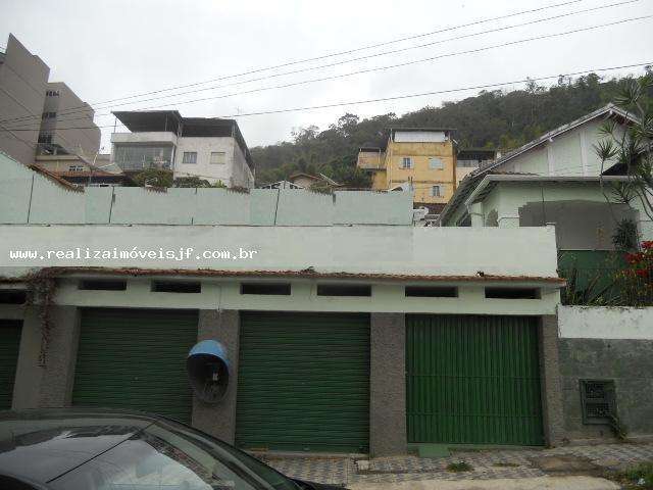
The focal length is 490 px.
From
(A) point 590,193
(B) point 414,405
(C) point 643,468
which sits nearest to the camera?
(C) point 643,468

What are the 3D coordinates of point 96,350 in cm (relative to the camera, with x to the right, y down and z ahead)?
(-461, 212, 979)

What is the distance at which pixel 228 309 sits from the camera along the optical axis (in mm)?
9461

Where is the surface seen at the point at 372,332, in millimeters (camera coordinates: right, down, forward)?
(877, 1648, 9234)

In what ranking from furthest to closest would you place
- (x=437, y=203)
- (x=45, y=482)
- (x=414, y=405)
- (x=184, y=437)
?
(x=437, y=203) > (x=414, y=405) > (x=184, y=437) > (x=45, y=482)

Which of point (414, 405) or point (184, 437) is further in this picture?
point (414, 405)

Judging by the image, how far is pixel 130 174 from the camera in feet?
137

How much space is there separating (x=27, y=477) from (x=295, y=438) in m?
7.62

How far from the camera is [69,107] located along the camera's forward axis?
50219 mm

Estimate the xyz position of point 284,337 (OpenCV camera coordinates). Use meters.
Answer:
(-0.83, 1.81, 9.57)

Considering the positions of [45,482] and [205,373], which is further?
[205,373]

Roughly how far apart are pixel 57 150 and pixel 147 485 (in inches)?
2005

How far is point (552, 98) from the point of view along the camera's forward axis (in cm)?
4838

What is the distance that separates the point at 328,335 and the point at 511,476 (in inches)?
154

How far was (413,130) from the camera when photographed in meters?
46.4

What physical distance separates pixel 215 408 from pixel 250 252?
9.96ft

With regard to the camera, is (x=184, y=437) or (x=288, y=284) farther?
(x=288, y=284)

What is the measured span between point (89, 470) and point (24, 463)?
0.88 ft

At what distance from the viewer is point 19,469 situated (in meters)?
2.14

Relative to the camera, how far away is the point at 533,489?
669cm

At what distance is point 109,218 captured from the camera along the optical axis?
414 inches

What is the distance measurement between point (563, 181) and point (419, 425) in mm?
7839

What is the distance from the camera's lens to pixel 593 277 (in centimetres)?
1084
